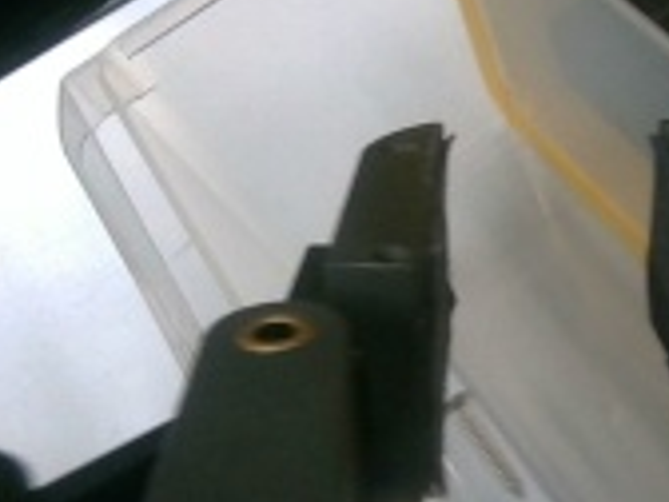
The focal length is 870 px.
* **the thin screw at [487, 448] camera depth:** 8 inches
* **sensor-to-spot at pixel [412, 93] distance:** 10 inches
* **3D dist the thin screw at [487, 448] to the spot at pixel [599, 472]:** 1 inch
* **camera depth of the spot at pixel [555, 440]:** 8 inches
* **depth excess of the spot at pixel [376, 129] over the spot at pixel [599, 472]:** 3 inches
* **depth of the spot at pixel [33, 380]:** 10 inches
* **the spot at pixel [356, 137] range from camera:** 10 inches
* **depth of the spot at pixel [459, 185]:** 9 inches
